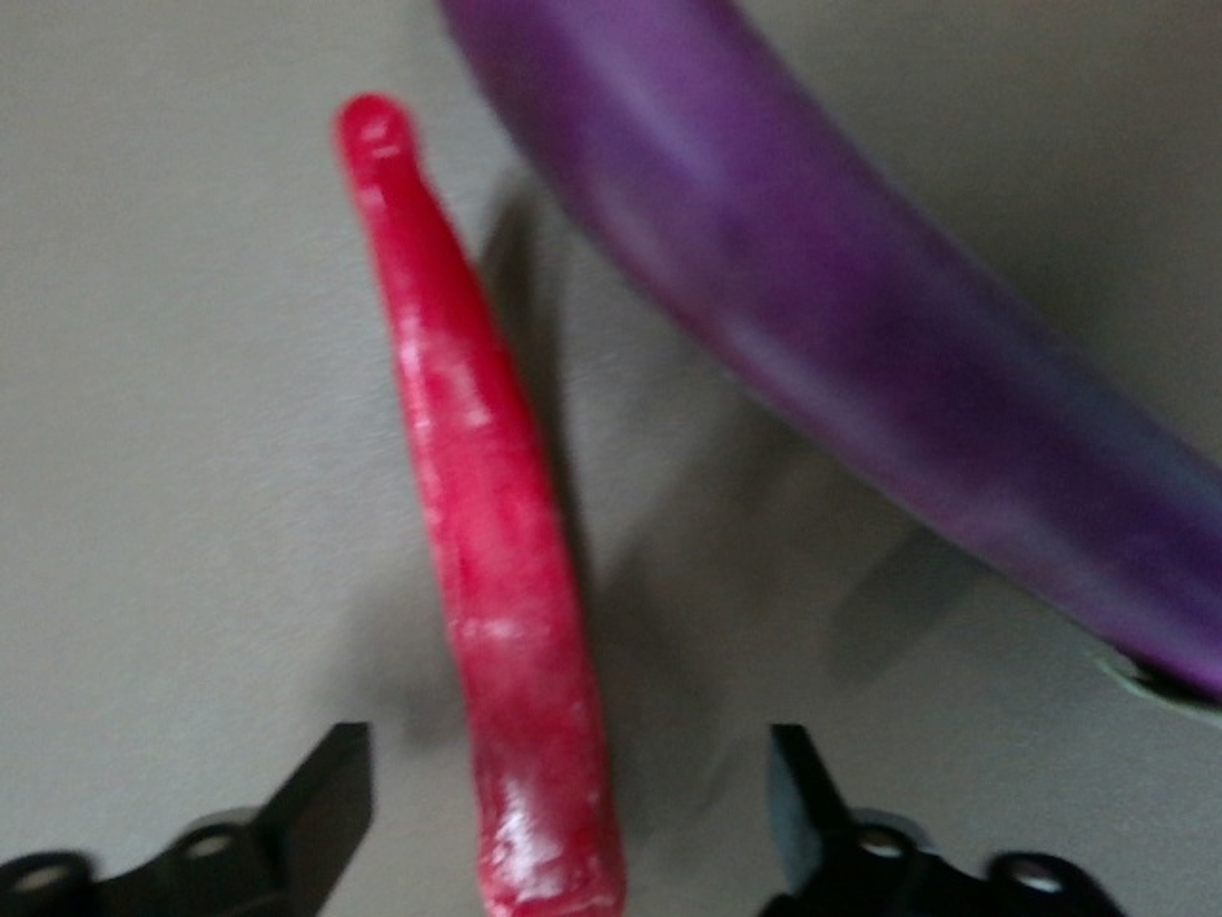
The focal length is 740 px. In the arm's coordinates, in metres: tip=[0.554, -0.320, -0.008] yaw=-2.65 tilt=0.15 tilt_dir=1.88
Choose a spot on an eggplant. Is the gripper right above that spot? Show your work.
Eggplant: at (860, 325)
Where the gripper would land: (570, 746)
Offset right in the image ≈ 0.049 m
Offset up in the image ≈ 0.093 m
Image right, in the arm's axes = (cos(yaw), sin(yaw)) = (cos(-2.65), sin(-2.65)) = (-0.882, -0.472)
Image up, in the arm's axes = (-sin(yaw), cos(yaw)) = (0.472, -0.882)
Move = offset right × image right + offset up × image up = 0.049 × (-0.882, -0.472) + 0.093 × (0.472, -0.882) = (0.001, -0.105) m
New position = tip + move = (0.554, -0.320) + (0.001, -0.105) = (0.555, -0.425) m
Distance to move = √(0.001² + (-0.105)²) = 0.105 m
Lined up (within 0.02 m)? 0.105 ≥ 0.02, so no
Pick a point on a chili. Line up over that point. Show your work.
Chili: at (489, 518)
Where the gripper would land: (570, 746)
Offset right in the image ≈ -0.009 m
Offset up in the image ≈ 0.061 m
Image right, in the arm's axes = (cos(yaw), sin(yaw)) = (cos(-2.65), sin(-2.65)) = (-0.882, -0.472)
Image up, in the arm's axes = (-sin(yaw), cos(yaw)) = (0.472, -0.882)
Move = offset right × image right + offset up × image up = -0.009 × (-0.882, -0.472) + 0.061 × (0.472, -0.882) = (0.037, -0.050) m
New position = tip + move = (0.554, -0.320) + (0.037, -0.050) = (0.591, -0.370) m
Distance to move = √(0.037² + (-0.050)²) = 0.062 m
Already lined up (within 0.02 m)? 0.062 ≥ 0.02, so no
